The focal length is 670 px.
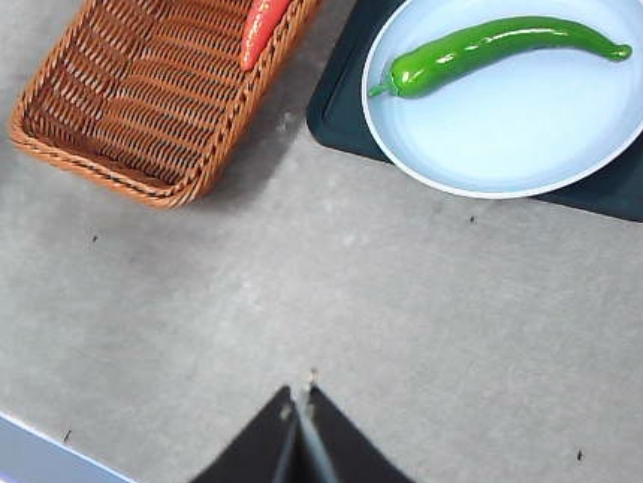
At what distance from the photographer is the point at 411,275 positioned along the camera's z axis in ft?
1.528

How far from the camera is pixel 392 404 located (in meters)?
0.434

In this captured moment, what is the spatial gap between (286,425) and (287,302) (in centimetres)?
37.4

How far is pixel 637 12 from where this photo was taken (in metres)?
0.466

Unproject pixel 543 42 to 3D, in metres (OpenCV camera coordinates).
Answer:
(0.155, -0.139, 0.488)

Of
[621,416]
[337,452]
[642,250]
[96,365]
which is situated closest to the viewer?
[337,452]

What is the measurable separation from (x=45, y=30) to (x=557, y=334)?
0.546 metres

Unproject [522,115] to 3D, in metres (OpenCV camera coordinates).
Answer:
(0.140, -0.088, 0.483)

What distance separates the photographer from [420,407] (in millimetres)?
428

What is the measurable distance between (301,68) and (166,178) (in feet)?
0.468

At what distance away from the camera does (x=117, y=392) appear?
48.9cm

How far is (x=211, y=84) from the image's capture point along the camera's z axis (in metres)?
0.562

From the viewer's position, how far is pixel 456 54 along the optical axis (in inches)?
19.14

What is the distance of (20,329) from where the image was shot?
0.533m

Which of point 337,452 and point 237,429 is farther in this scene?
point 237,429

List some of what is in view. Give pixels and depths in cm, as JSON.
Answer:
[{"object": "brown wicker basket", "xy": [132, 96], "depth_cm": 58.1}, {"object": "pepper", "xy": [500, 47], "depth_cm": 48.8}, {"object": "pale blue plate", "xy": [512, 141], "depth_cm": 47.8}]

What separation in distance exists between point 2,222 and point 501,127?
421mm
